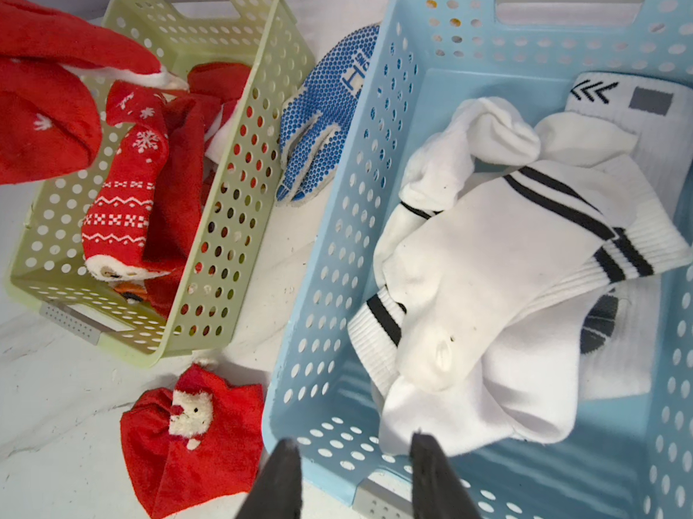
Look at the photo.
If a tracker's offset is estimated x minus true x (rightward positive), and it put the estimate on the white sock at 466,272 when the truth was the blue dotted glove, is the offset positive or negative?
Positive

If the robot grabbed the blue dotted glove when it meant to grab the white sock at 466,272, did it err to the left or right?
Left

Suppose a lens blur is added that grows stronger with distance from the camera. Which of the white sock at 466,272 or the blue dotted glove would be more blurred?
The blue dotted glove

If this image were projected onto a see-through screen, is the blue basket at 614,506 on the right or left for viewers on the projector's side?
Right

